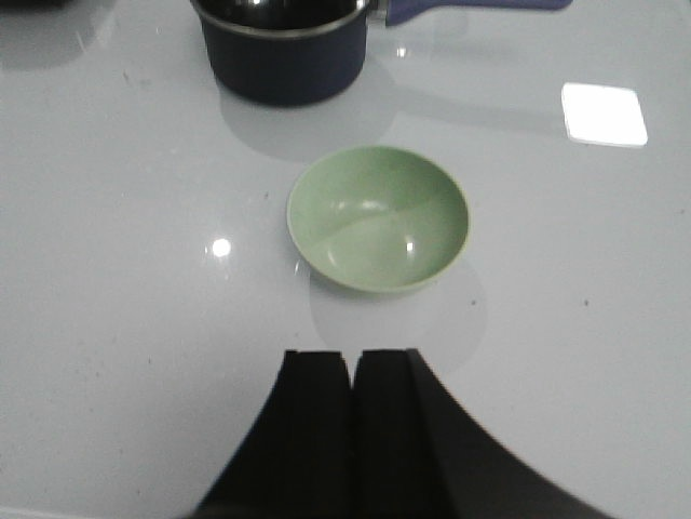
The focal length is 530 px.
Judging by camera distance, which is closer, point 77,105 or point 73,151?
point 73,151

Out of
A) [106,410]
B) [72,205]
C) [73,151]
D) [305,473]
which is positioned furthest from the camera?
[73,151]

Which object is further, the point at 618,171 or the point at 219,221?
the point at 618,171

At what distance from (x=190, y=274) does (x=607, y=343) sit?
0.32 metres

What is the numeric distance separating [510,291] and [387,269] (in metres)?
0.10

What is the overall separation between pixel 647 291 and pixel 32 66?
0.60 meters

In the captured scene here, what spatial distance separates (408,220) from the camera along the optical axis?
44.6cm

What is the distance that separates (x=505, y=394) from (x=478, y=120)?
0.888ft

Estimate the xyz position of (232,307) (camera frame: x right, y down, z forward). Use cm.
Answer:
(-8.3, 4.6, 40.4)

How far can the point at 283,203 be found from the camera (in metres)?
0.46

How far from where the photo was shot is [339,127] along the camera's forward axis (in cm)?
51.3

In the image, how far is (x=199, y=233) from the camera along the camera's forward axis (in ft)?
1.44

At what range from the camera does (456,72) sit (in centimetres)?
56.1

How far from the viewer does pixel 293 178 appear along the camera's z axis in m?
0.48

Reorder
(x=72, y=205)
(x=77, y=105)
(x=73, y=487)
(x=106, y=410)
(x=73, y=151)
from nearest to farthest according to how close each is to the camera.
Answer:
(x=73, y=487) < (x=106, y=410) < (x=72, y=205) < (x=73, y=151) < (x=77, y=105)

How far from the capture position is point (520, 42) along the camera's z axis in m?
0.59

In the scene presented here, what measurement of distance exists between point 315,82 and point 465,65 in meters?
0.17

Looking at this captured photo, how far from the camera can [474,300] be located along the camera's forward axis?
418 millimetres

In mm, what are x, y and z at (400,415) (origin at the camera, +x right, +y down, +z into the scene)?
(10, 29, 92)

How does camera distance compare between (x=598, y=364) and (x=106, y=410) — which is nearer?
(x=106, y=410)

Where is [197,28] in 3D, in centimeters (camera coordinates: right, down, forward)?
(-15.7, -23.7, 58.2)

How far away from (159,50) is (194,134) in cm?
12.9

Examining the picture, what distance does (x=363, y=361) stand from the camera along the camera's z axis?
0.11m
